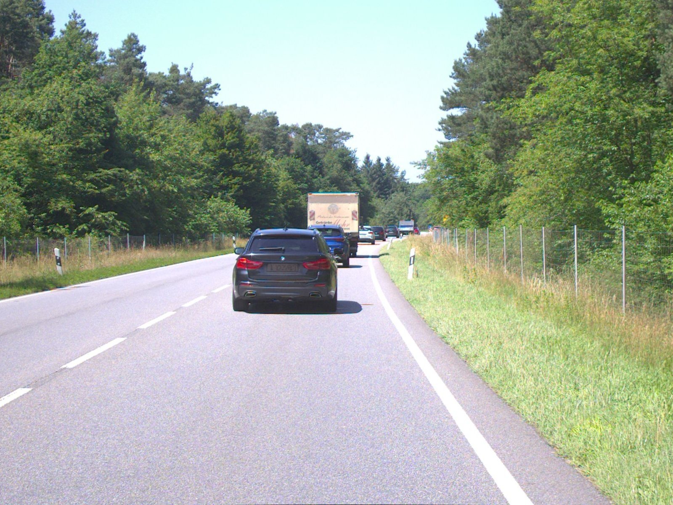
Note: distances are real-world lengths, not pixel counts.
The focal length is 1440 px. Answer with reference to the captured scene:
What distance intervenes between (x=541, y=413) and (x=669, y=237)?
67.0 ft

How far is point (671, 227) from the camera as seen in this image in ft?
101

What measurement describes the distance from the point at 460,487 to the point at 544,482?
53 centimetres

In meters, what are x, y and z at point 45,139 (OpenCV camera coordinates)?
(-14.97, -5.80, 74.15)

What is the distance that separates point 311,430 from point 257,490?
2.45 m

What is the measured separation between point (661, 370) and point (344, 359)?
3.65 m

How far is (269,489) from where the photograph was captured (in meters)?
8.42

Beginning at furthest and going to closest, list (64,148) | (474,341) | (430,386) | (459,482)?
(64,148)
(474,341)
(430,386)
(459,482)

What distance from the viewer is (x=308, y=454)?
31.7ft

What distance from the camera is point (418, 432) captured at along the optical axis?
10678 mm

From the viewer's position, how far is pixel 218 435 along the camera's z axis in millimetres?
10545

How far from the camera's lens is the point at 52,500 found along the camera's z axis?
8013 mm

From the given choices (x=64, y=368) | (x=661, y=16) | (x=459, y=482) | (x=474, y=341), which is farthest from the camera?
(x=661, y=16)

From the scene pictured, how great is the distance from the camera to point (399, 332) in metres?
20.5

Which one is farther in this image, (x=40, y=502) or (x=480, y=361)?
(x=480, y=361)

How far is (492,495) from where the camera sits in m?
8.16

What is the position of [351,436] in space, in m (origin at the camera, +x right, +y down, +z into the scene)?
(0.11, 1.32, 10.43)

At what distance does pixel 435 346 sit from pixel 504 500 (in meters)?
10.2

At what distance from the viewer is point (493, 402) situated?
492 inches

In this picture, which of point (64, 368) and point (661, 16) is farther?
point (661, 16)

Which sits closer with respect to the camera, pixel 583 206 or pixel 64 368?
pixel 64 368

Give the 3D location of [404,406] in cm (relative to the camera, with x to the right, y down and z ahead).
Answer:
(57, 130, 1223)

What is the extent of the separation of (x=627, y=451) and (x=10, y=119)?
62129 mm
